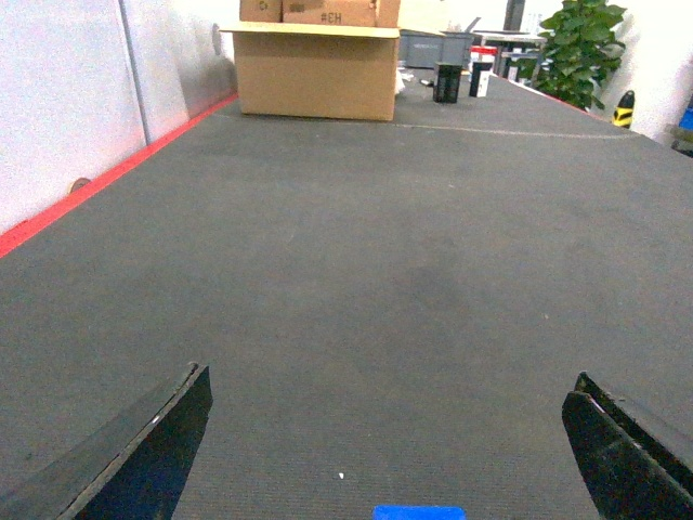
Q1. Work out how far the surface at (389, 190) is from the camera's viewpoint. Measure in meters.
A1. roughly 0.820 m

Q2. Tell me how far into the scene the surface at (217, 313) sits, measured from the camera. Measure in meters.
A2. roughly 0.468 m

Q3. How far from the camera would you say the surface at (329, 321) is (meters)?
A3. roughly 0.464 m

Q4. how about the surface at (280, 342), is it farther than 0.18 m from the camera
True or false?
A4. true

